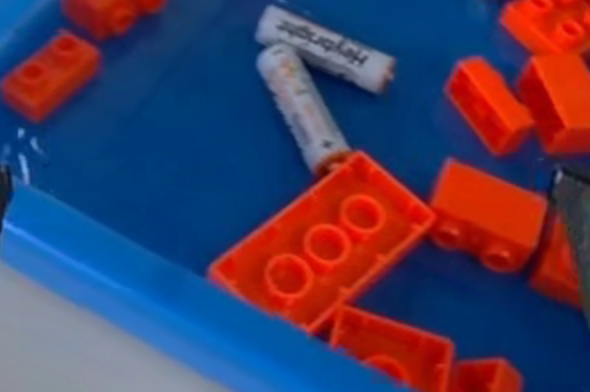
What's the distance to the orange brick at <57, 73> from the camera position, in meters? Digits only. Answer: 0.237
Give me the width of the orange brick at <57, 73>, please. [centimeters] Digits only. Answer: 1.7
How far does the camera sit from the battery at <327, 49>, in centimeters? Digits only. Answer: 25.0
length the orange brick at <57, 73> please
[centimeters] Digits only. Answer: 3.1
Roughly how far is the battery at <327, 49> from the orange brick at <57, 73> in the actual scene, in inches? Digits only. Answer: 3.3
